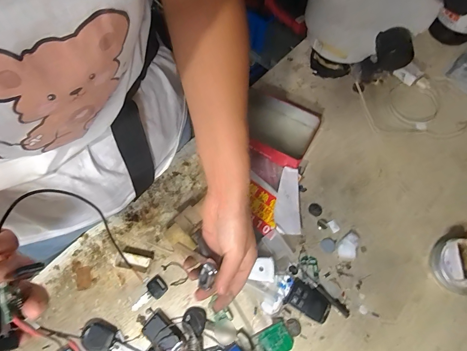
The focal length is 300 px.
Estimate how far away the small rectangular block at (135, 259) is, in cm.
41.1
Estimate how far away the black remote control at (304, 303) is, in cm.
38.1
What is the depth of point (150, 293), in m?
0.394
